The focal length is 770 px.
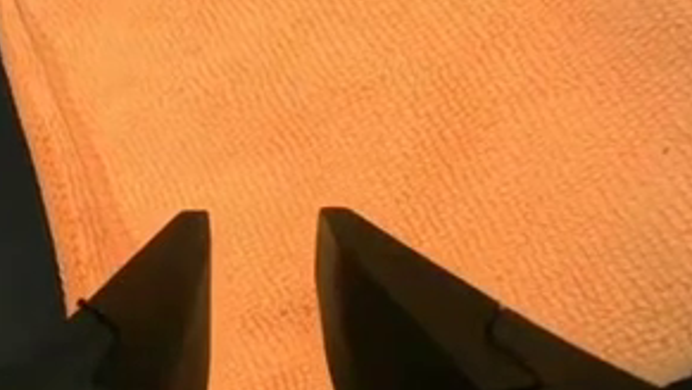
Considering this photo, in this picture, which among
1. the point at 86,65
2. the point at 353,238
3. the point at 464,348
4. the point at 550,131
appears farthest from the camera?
the point at 86,65

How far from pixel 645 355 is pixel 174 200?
0.09 meters

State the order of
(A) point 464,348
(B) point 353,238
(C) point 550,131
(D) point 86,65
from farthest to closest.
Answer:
(D) point 86,65
(C) point 550,131
(B) point 353,238
(A) point 464,348

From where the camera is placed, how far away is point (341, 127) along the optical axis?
0.514 feet

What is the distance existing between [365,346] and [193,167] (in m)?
0.09

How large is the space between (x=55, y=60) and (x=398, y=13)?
88 mm

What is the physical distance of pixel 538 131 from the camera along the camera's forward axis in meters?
0.14

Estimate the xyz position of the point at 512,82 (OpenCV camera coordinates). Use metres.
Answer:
(0.029, -0.021, 0.147)

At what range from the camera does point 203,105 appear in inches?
6.53

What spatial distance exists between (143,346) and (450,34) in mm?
103

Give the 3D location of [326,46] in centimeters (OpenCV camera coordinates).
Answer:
(-0.4, -3.1, 15.9)

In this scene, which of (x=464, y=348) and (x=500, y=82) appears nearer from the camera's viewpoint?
(x=464, y=348)

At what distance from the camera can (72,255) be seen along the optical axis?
181 millimetres

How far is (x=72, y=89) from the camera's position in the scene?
180mm

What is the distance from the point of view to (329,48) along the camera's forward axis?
6.25 inches

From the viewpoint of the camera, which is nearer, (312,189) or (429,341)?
(429,341)

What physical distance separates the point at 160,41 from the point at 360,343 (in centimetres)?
10.5

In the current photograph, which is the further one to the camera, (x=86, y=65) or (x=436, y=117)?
(x=86, y=65)

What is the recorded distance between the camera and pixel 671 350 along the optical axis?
0.457ft

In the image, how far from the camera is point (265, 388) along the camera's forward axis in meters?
0.15

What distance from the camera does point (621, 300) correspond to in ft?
0.46

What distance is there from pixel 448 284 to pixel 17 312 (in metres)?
0.14

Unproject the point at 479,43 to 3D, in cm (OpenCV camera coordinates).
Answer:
(2.4, -2.9, 15.0)
